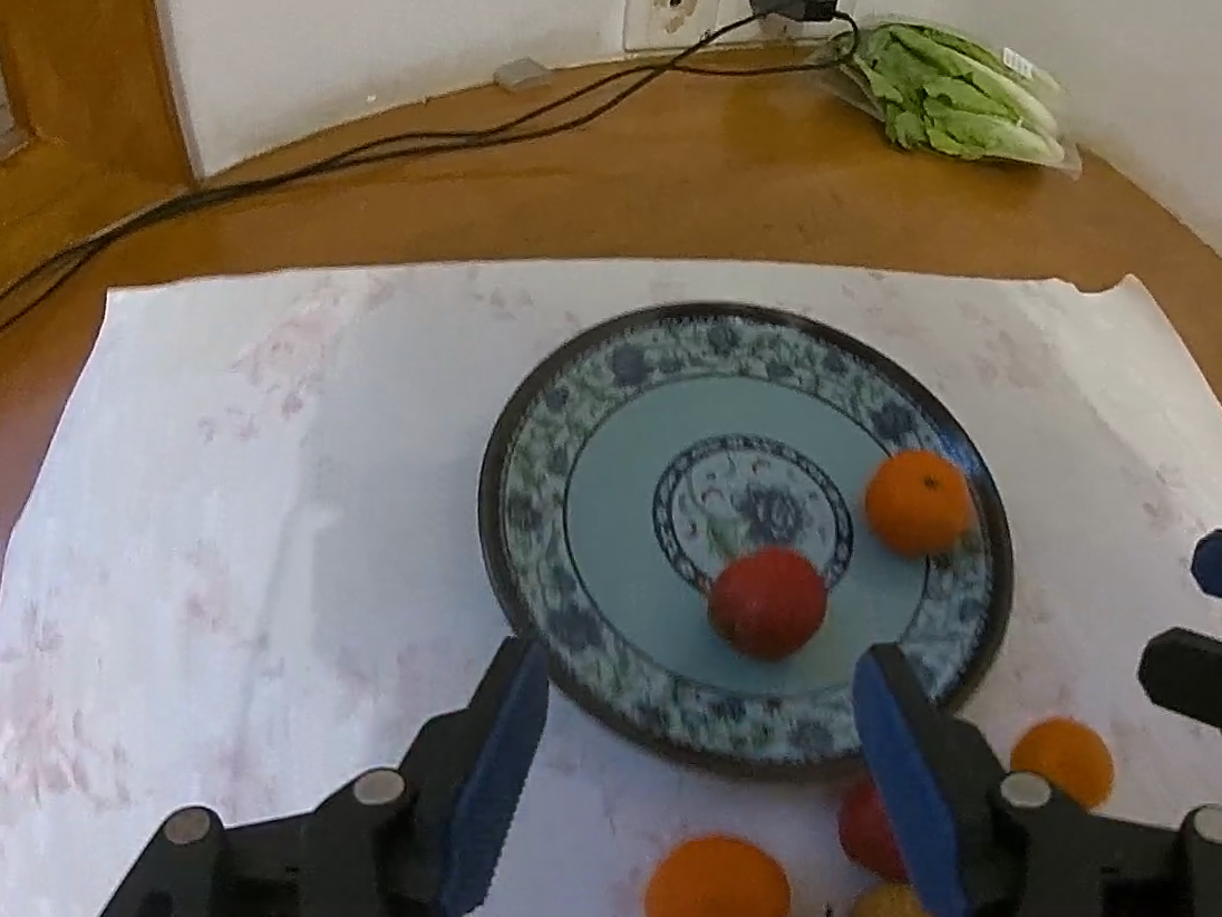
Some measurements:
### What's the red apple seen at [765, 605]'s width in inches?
approx. 1.2 inches

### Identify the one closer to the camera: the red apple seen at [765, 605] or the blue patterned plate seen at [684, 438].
the red apple

